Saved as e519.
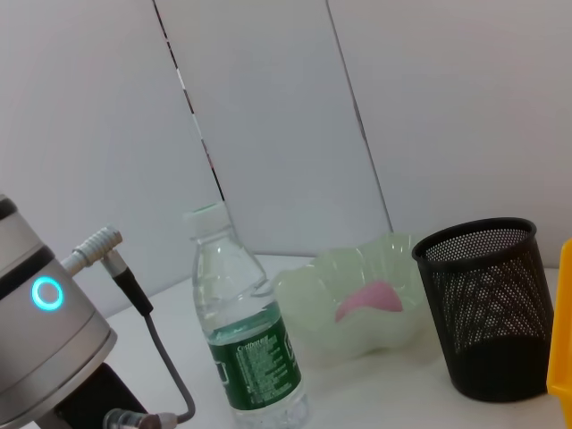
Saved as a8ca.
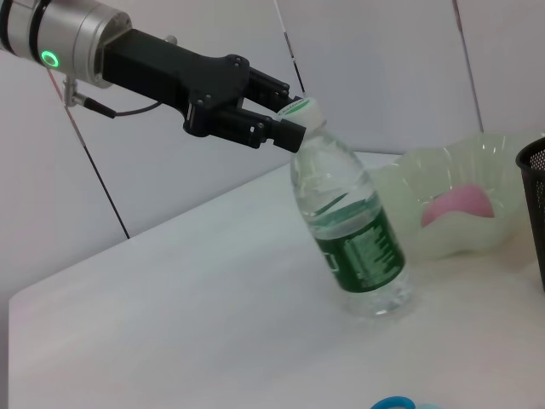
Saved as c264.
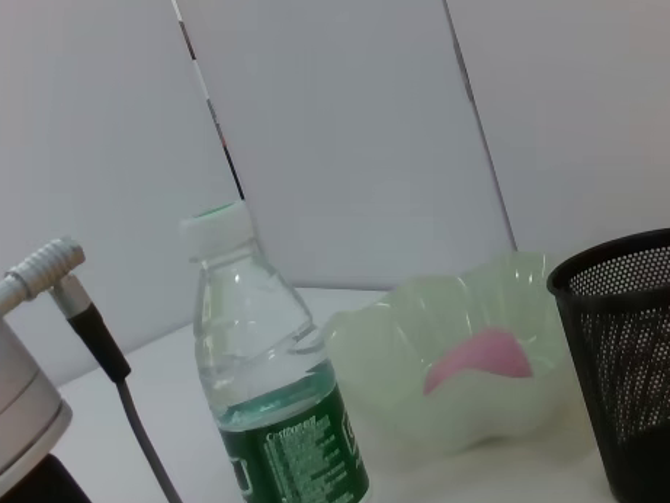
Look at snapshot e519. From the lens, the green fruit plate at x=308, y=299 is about 0.587 m away.
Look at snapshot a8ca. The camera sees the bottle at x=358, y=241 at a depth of 0.388 m.
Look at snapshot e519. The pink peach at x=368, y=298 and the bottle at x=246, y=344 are 0.144 m apart.
